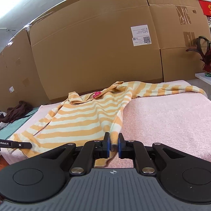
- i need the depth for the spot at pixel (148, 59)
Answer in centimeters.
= 43.4
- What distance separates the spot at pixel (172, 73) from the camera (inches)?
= 17.5
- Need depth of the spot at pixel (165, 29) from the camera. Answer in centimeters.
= 36.8
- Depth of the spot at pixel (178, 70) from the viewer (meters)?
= 0.435
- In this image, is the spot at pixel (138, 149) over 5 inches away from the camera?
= no
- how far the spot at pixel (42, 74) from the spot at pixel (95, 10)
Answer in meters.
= 0.399
